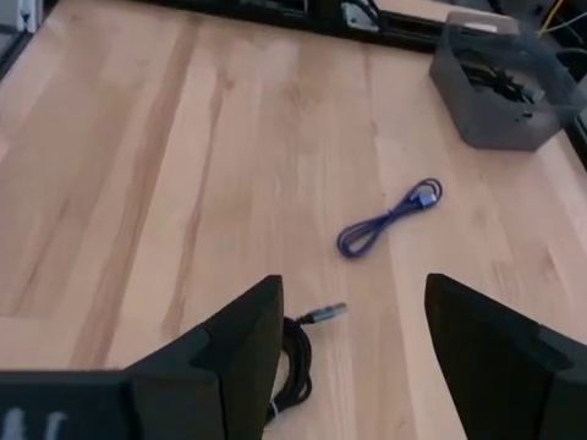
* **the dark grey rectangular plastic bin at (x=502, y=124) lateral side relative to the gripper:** Right
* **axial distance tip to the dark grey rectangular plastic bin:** 15.2 inches
